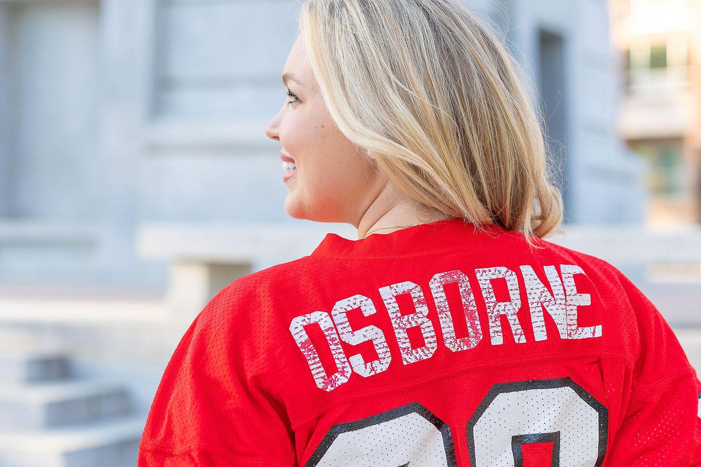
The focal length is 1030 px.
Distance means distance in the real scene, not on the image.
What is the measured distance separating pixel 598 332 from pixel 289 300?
0.42m

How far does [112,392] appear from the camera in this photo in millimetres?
5343

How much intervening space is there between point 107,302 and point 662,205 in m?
32.8

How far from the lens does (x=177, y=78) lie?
31.8 feet

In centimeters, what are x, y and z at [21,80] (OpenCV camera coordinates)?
(-328, -153, 1048)

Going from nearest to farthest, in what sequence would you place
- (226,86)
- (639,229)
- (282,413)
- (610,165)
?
(282,413) → (639,229) → (226,86) → (610,165)

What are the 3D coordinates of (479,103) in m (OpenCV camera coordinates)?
(0.17, -0.17, 1.31)

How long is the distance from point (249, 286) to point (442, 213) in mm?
279

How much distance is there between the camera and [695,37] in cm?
3573

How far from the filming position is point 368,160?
137cm

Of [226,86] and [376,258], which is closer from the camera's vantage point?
[376,258]

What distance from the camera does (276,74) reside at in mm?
9405

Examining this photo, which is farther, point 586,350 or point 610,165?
point 610,165

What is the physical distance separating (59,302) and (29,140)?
403 cm

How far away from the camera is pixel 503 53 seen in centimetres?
136

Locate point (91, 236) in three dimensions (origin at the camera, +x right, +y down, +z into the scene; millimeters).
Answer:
(-2435, 26, 9829)

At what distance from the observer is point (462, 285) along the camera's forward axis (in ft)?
4.25

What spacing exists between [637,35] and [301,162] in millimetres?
38143

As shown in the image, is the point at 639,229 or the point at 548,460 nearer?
the point at 548,460

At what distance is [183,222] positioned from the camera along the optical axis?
934cm

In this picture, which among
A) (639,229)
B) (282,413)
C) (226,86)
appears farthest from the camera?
(226,86)

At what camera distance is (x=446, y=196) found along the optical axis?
1.31 m

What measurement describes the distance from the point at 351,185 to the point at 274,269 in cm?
19
